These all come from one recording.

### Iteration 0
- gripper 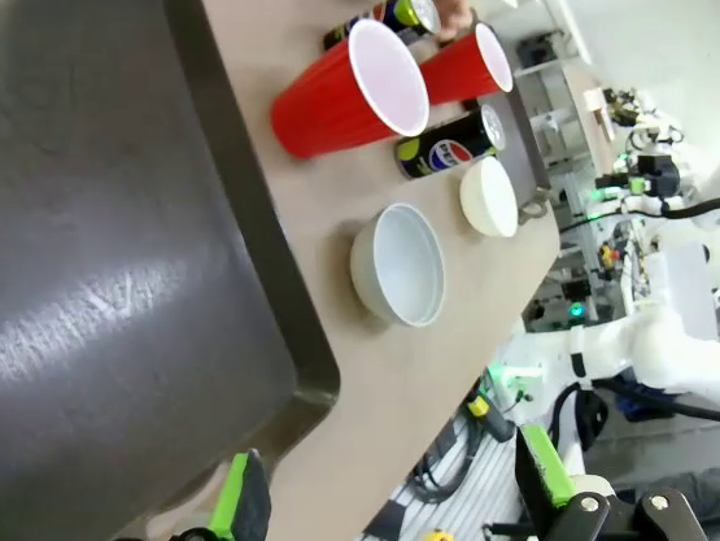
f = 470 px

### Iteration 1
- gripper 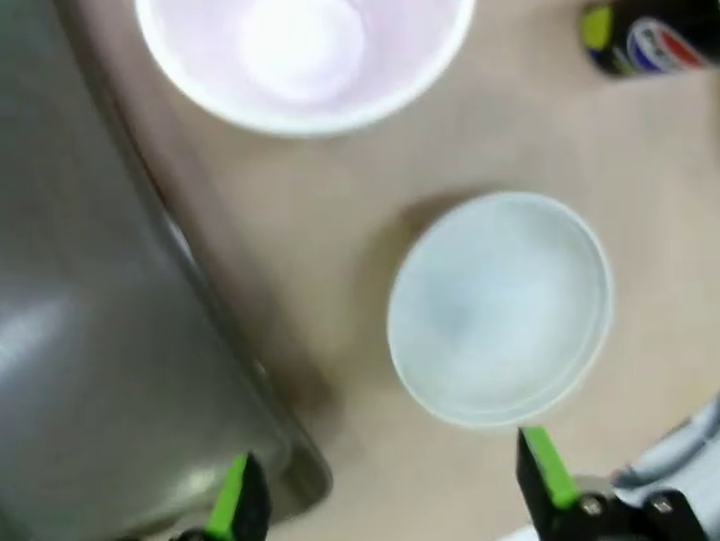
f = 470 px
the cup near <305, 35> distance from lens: 207 millimetres.
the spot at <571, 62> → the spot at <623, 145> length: 58 millimetres.
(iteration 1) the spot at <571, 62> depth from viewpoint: 225 millimetres.
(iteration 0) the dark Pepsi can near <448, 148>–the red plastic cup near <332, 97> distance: 192 millimetres.
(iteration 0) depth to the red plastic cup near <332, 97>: 322 millimetres.
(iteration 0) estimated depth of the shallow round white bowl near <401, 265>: 457 millimetres.
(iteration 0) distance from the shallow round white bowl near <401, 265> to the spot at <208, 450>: 257 millimetres.
